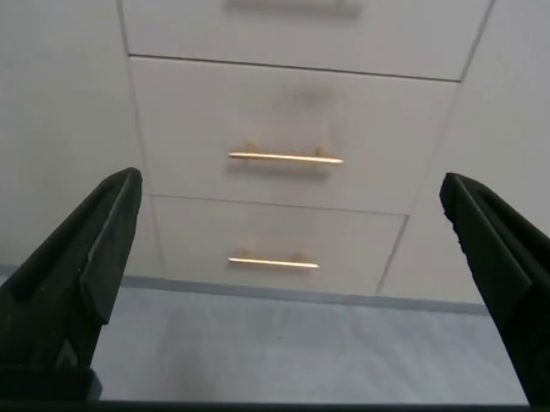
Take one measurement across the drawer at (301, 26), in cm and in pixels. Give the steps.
Real span ≈ 34.8 cm
Opposite edges: (126, 26), (478, 26)
Apparent span = 478 - 126 = 352 px
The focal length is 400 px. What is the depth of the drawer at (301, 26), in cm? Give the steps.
Distance from the camera = focal length · real span / apparent span = 400 · 34.8 / 352 = 39.5 cm
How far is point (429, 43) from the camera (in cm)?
39.2
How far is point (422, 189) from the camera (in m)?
0.516
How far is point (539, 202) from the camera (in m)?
0.520
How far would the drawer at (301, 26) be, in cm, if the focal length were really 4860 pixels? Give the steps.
Distance from the camera = focal length · real span / apparent span = 4860 · 34.8 / 352 = 480.5 cm
